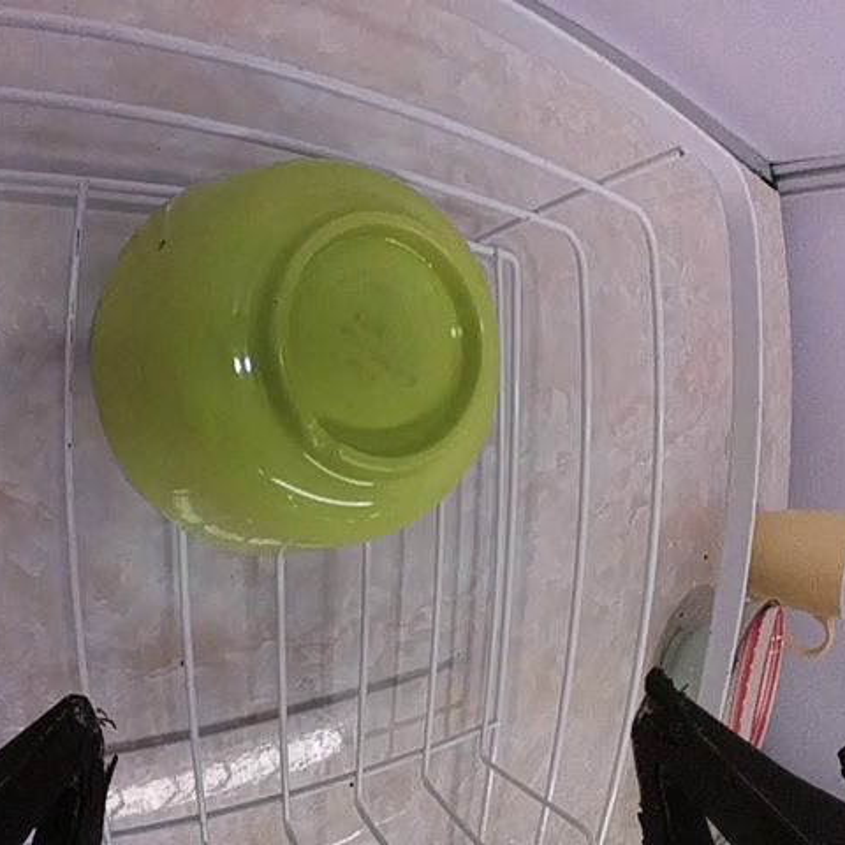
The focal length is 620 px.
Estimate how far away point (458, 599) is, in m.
0.255
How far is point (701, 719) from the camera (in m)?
0.075
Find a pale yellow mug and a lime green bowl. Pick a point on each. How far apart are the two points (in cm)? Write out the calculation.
Pale yellow mug: pixel (808, 553), depth ≈ 36.3 cm
Lime green bowl: pixel (296, 335), depth ≈ 12.7 cm
Gap across the image ≈ 35.7 cm
Depth gap = 36.3 − 12.7 = 23.6 cm
Distance = √(gap across the image² + depth gap²) = √(35.7² + 23.6²) = 42.8 cm
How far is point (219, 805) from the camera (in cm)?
19.6
